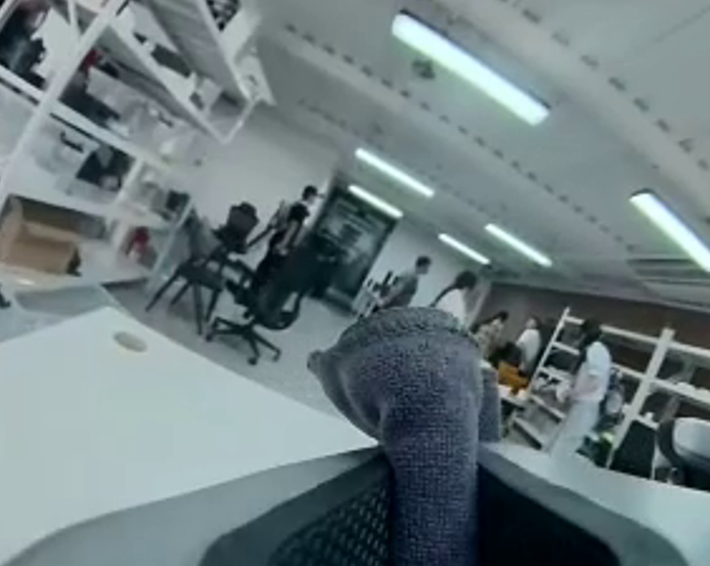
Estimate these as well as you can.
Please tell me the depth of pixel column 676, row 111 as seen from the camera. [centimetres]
About 185 centimetres.
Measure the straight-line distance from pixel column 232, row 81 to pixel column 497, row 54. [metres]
The distance is about 2.11 metres.
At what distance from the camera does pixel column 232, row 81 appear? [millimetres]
About 2850 millimetres from the camera.
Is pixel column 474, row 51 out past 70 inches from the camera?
Yes.
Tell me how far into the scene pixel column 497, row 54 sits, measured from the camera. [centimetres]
It's 247 centimetres away.
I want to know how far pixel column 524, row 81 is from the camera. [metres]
Looks like 2.58 metres.
